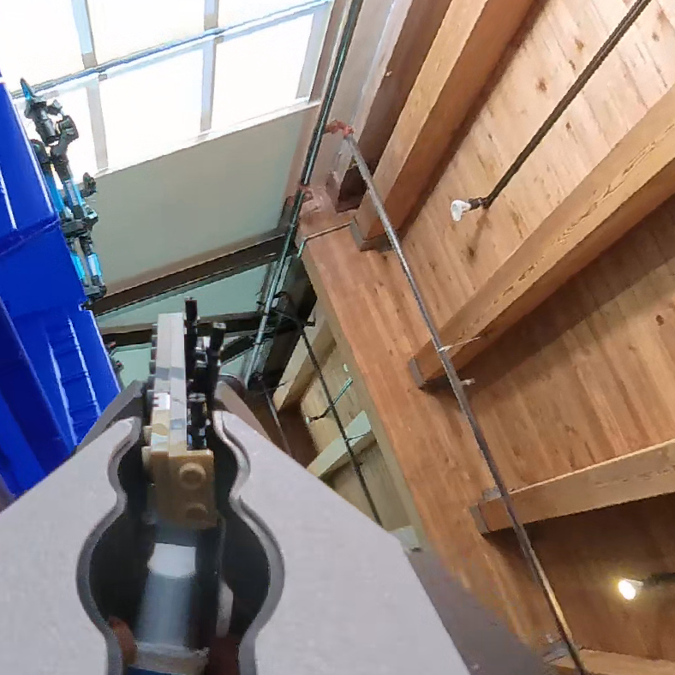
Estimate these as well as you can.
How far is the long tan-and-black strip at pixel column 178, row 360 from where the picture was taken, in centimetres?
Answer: ~15.2 cm
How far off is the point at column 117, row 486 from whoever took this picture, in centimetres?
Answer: ~10.1 cm
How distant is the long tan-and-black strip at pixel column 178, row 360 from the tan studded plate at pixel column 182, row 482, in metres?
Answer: ~0.036 m
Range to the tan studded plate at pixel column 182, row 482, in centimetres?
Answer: ~12.5 cm
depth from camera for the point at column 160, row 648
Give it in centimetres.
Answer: ~21.0 cm
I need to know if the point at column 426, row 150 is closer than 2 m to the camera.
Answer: no
